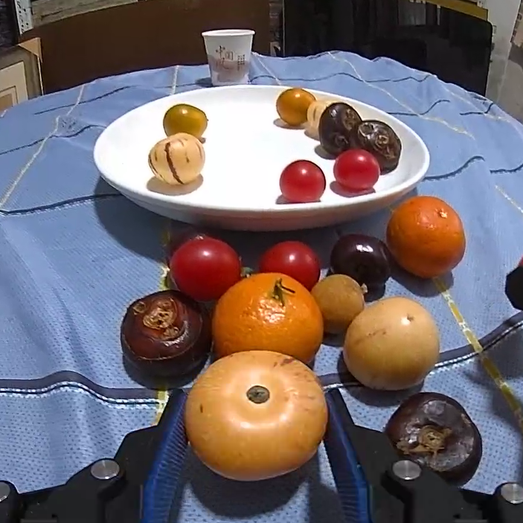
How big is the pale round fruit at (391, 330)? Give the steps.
Real size ≈ 3.8 cm
Opposite edges: (391, 296), (391, 391)
Apparent size = 391 - 296 = 95 px
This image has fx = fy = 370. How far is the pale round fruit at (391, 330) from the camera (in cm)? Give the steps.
Distance = focal length · real size / apparent size = 370 · 3.8 / 95 = 14.8 cm
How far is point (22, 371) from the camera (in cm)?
15.9
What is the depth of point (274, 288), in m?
0.143
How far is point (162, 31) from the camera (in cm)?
99.4
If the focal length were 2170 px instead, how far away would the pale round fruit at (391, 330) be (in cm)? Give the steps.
Distance = focal length · real size / apparent size = 2170 · 3.8 / 95 = 86.8 cm
